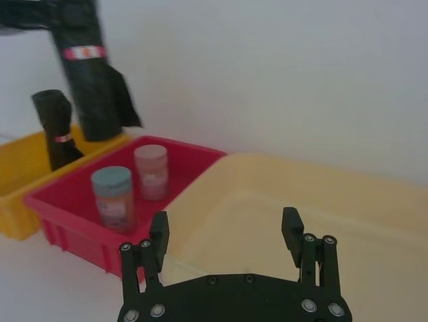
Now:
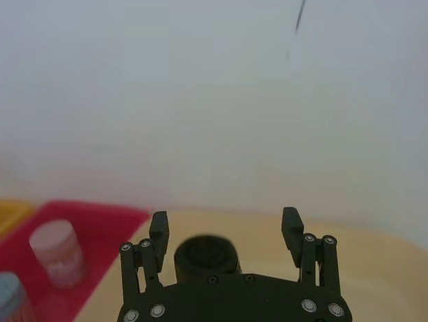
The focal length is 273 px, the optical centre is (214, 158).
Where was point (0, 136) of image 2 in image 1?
hidden
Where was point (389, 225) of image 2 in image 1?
out of view
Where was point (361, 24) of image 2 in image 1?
out of view
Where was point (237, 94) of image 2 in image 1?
[328, 47]
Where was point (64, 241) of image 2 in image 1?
[160, 157]
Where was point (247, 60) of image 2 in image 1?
[343, 16]
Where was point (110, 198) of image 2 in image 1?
[193, 140]
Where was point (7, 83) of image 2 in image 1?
[134, 31]
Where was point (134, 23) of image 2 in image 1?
out of view
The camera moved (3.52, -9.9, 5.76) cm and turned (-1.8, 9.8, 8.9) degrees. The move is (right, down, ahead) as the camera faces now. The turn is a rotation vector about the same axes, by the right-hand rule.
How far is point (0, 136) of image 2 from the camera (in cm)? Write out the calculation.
In image 1: hidden, so can't triangulate
Depth ≈ 40.7 cm
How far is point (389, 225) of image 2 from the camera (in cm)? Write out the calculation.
In image 1: out of view, so can't triangulate
Depth ≈ 34.8 cm
